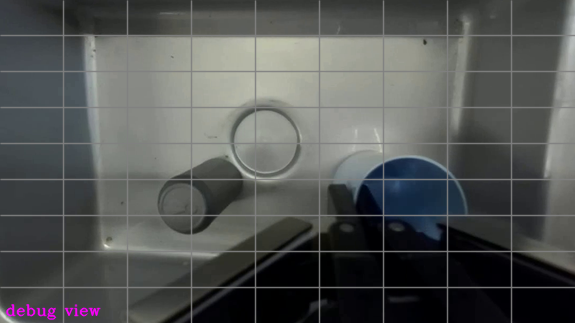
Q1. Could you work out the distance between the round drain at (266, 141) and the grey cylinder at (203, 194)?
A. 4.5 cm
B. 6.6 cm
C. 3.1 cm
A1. B

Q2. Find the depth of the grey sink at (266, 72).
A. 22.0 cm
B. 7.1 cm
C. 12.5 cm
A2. A

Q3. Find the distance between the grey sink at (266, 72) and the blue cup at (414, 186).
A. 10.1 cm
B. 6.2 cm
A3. A

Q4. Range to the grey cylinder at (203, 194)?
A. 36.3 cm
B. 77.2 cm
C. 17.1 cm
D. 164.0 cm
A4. C

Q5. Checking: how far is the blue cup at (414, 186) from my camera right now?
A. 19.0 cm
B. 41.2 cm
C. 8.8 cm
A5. A

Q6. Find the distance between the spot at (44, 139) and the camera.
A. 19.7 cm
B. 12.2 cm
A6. A

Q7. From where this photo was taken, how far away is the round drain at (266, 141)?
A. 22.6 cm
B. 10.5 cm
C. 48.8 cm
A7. A

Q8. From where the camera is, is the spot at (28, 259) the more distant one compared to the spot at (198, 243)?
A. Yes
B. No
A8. B

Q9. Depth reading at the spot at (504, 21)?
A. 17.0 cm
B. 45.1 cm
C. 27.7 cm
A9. A

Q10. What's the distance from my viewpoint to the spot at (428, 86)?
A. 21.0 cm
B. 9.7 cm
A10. A

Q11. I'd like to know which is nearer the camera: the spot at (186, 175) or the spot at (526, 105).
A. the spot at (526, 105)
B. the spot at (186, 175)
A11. A

